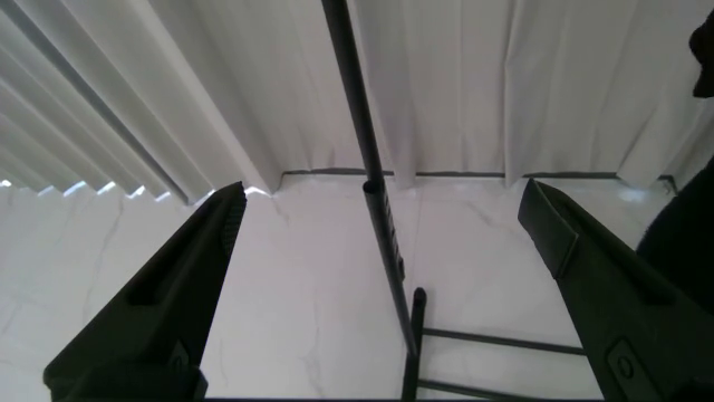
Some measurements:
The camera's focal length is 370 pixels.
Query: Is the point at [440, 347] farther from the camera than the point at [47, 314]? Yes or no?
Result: no
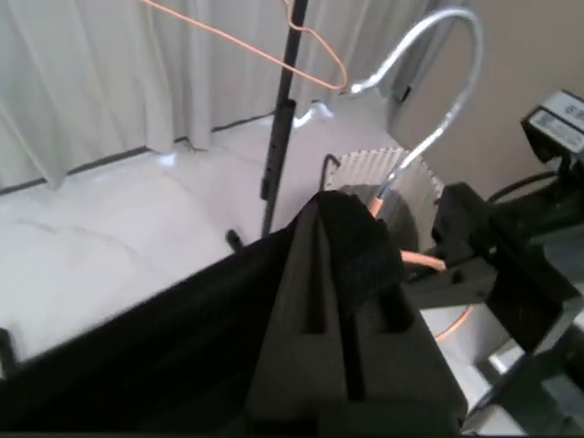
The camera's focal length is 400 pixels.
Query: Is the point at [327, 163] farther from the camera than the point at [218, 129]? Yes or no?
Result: no
